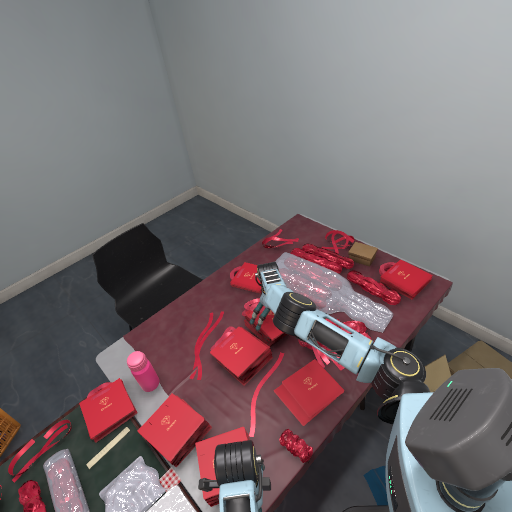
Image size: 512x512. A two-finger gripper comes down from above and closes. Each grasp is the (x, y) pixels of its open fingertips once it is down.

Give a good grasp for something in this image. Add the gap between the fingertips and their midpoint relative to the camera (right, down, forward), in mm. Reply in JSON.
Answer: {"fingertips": [[288, 457], [302, 437]], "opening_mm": 71, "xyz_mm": [120, 577, 1063]}

